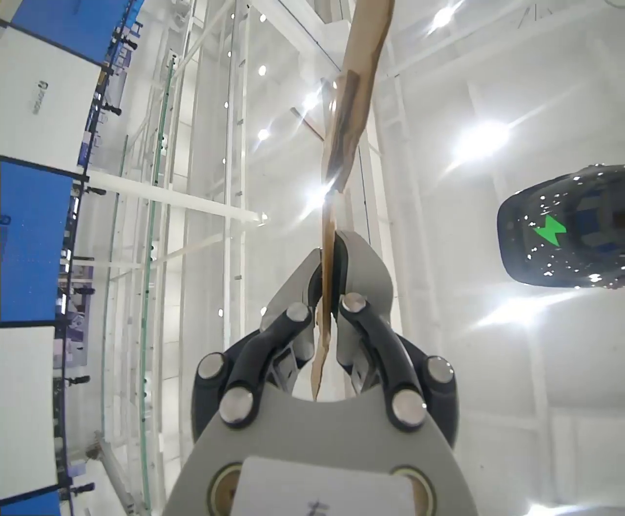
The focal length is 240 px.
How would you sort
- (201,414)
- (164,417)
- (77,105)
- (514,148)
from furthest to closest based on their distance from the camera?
1. (164,417)
2. (514,148)
3. (77,105)
4. (201,414)

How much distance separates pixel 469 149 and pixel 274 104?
431.4 cm

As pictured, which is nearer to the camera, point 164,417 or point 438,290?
point 438,290

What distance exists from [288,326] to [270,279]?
5.175m

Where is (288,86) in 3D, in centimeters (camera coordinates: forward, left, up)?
(521.8, 72.4, 371.8)

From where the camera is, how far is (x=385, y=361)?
0.069m

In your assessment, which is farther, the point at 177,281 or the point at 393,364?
the point at 177,281

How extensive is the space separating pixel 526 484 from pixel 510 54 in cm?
617.3

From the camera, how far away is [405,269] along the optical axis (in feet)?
13.712

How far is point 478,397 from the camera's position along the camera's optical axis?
3.443 m

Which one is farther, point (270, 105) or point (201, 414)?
point (270, 105)

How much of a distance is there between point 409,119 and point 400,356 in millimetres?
4898

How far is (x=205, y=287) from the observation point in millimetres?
5479

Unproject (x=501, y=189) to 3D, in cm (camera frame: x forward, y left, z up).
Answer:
(328.0, -255.8, 84.4)

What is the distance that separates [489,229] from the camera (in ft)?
11.231

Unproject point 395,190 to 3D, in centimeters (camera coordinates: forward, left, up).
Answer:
(433.0, -138.5, 107.5)

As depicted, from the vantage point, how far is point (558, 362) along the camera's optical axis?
294.0 cm

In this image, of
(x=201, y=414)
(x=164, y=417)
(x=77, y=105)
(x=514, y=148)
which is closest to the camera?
(x=201, y=414)

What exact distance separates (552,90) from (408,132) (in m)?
1.922

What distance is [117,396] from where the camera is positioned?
5.655 metres

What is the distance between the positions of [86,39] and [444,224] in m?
5.712

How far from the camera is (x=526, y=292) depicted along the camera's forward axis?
3.184m

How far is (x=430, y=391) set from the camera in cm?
6.5
